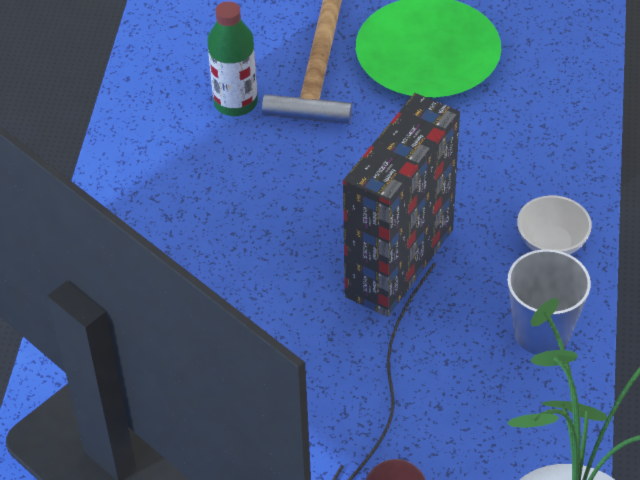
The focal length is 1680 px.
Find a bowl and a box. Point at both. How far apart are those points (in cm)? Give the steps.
Bowl: pixel (554, 224), depth ≈ 198.5 cm
Box: pixel (400, 203), depth ≈ 178.6 cm
Gap across the image ≈ 19.3 cm
Depth gap = 198.5 - 178.6 = 19.9 cm
Straight-line distance = √(gap across the image² + depth gap²) = √(19.3² + 19.9²) = 27.7 cm
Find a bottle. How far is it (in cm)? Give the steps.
Position in the image: (232, 62)
Edge pixels: (209, 60), (254, 56)
Span in the image = √((254 - 209)² + (60 - 56)²) = 45 px
Real span ≈ 5.6 cm
Distance = focal length · real span / span in the image = 1680 · 5.6 / 45 = 209.1 cm
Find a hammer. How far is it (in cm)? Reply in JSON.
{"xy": [314, 79], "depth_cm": 212.0}
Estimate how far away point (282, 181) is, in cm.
204.4
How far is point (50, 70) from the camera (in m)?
3.27
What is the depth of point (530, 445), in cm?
179.3
